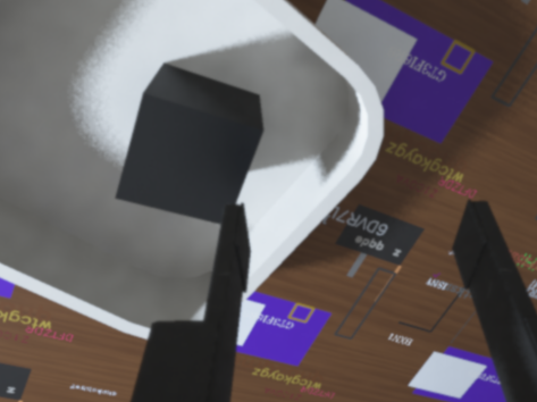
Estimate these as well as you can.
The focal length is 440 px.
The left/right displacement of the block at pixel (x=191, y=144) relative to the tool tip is five centimetres left.
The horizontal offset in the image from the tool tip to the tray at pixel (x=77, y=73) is ten centimetres left.
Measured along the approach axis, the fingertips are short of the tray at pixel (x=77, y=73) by six centimetres.
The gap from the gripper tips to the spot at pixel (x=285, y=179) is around seven centimetres.
